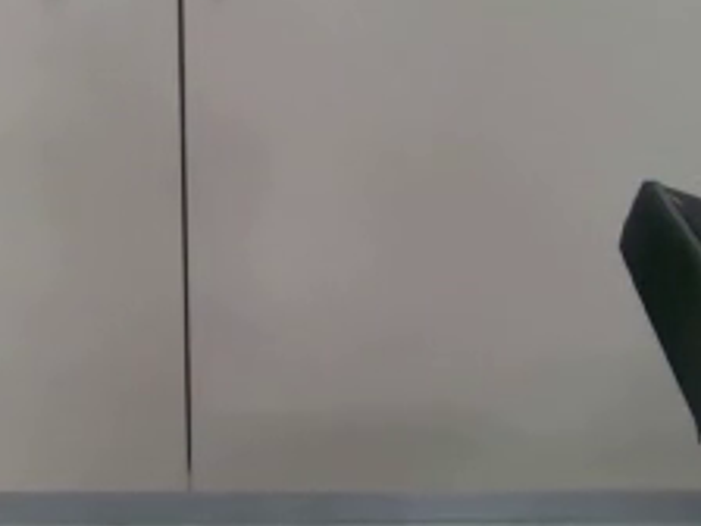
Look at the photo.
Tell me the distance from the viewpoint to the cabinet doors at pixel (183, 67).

54 centimeters, roughly.

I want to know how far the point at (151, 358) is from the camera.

I'd say 67 centimeters.

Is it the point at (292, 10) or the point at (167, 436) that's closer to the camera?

The point at (292, 10) is closer to the camera.

